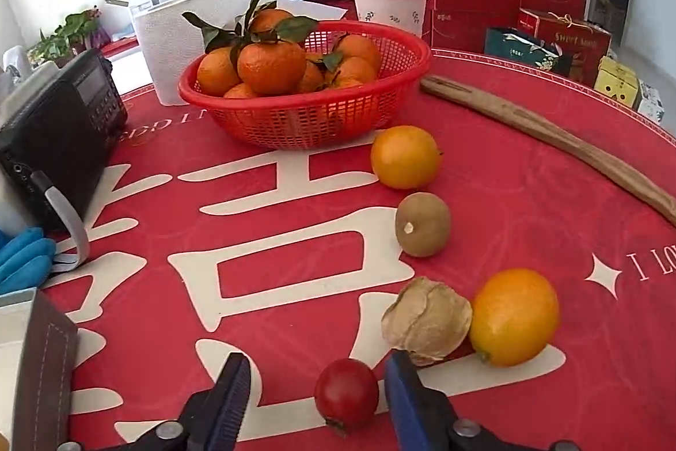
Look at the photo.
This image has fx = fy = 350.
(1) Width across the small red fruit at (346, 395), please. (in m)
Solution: 0.021m
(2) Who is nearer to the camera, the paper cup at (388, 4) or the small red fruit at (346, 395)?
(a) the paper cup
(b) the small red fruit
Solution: (b) the small red fruit
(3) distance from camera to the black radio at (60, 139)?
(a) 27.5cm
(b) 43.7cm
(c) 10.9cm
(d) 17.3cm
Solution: (d) 17.3cm
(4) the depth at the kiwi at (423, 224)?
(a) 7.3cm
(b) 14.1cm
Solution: (b) 14.1cm
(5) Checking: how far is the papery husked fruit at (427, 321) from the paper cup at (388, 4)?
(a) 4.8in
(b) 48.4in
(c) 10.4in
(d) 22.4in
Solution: (c) 10.4in
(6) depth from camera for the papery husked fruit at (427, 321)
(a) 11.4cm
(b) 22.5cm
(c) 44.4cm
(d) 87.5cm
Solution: (a) 11.4cm
